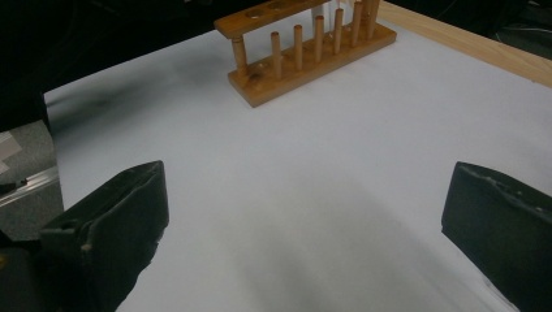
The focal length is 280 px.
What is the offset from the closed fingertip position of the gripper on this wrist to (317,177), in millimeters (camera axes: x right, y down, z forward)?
(31, 12, 157)

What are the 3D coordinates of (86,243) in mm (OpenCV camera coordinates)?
(-37, 17, 56)

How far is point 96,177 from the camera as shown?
0.295 m

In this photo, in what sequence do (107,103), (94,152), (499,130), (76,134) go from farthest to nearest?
(107,103) → (76,134) → (94,152) → (499,130)

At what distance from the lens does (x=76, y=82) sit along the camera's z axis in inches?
16.53

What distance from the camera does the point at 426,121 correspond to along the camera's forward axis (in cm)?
30.2

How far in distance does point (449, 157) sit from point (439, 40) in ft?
0.864

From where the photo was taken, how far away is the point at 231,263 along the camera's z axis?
0.224m

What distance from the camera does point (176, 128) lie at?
333mm

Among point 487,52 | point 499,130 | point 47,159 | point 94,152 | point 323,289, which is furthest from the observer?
point 47,159

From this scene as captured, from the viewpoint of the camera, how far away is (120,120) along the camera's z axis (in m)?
0.352

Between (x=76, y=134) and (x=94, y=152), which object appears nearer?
(x=94, y=152)

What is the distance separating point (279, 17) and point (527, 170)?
289 mm

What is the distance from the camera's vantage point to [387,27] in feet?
1.339

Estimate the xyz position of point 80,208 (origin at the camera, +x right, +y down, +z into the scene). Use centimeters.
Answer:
(-4.4, 1.2, 6.3)

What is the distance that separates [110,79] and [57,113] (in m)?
0.083

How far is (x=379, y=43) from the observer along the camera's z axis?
1.283 ft

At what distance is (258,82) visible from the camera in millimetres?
350

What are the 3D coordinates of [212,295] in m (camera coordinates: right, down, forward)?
(-0.046, 0.104, 0.209)

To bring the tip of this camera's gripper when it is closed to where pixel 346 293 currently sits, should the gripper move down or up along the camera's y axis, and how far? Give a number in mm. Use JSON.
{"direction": "down", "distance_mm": 90}

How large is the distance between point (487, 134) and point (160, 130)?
35.3cm

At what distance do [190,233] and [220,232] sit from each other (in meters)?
0.026

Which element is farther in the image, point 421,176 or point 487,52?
point 487,52

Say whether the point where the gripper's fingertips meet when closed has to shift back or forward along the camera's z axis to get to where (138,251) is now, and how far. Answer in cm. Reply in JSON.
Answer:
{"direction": "back", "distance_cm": 4.0}

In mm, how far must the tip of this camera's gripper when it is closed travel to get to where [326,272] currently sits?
131

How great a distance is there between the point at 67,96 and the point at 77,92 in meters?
0.014

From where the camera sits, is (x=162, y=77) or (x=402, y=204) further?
(x=162, y=77)
